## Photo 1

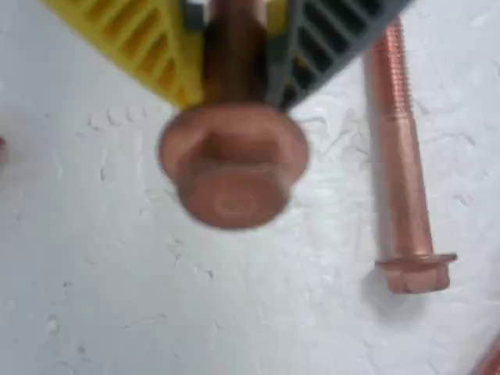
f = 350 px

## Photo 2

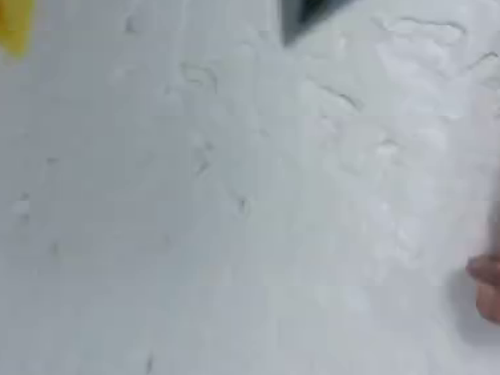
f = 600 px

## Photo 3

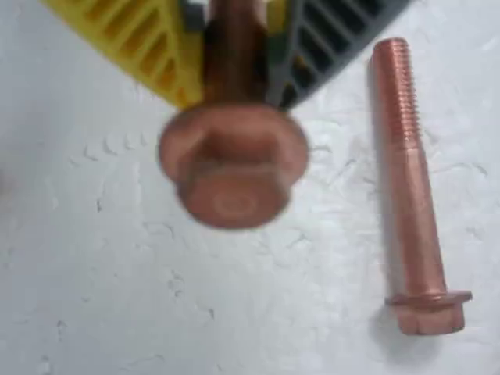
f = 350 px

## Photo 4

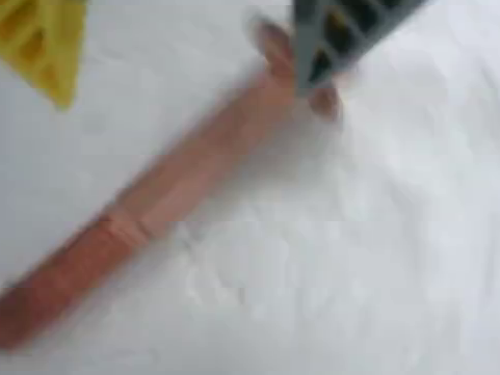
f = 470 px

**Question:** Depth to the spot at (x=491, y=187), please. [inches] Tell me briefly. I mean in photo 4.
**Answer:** The spot at (x=491, y=187) sits about 6.7 in away.

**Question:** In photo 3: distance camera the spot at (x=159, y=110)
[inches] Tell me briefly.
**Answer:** Depth: 8.0 in.

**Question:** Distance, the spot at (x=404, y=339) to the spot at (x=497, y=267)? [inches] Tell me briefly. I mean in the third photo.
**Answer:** Best guess: 2.3 in.

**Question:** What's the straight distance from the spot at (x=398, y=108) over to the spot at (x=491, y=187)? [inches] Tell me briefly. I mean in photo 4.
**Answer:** About 1.8 in.

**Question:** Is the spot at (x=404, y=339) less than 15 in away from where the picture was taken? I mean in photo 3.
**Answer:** yes

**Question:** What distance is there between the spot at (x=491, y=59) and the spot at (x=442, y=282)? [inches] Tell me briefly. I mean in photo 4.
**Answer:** Just about 3.3 in.

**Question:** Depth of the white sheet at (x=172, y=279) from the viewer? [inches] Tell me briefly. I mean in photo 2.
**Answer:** Its depth is about 7.4 in.

